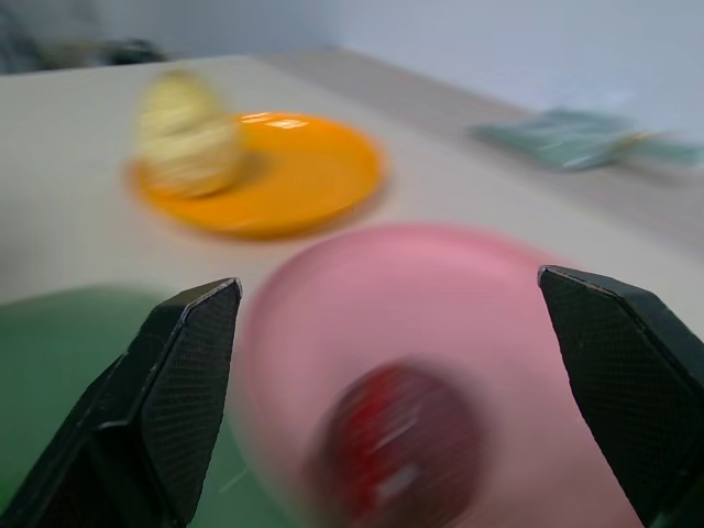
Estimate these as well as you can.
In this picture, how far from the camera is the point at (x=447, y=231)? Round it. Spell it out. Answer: twenty-seven centimetres
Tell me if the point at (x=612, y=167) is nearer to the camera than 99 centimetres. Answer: yes
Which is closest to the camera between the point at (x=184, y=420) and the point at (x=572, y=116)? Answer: the point at (x=184, y=420)
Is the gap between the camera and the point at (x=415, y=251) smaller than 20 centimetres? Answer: no
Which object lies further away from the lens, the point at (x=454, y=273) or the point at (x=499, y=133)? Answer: the point at (x=499, y=133)
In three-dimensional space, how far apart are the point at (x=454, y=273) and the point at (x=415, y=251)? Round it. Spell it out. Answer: three centimetres
